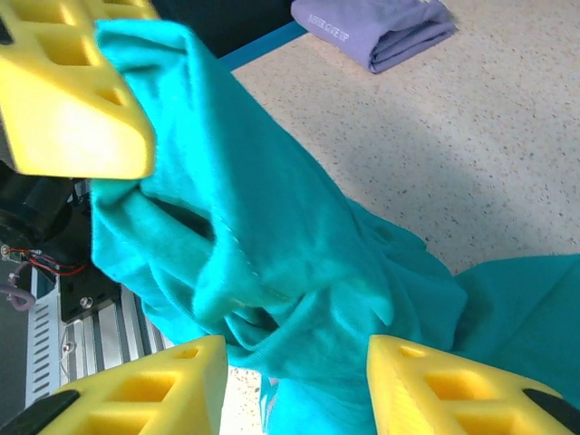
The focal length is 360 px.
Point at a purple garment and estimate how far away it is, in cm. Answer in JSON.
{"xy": [379, 33], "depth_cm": 48.5}
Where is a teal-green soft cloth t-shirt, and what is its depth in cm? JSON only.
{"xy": [238, 244], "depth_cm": 7.0}
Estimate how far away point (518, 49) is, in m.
0.478
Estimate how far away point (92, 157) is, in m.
0.087
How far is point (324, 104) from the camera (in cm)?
51.3
